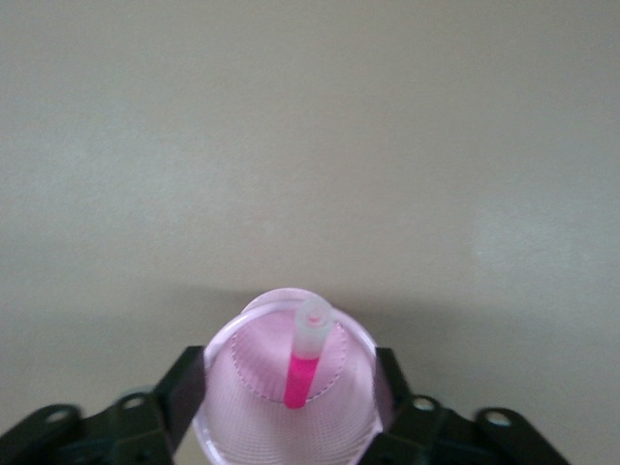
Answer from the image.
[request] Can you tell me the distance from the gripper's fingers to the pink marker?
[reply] 3.2 centimeters
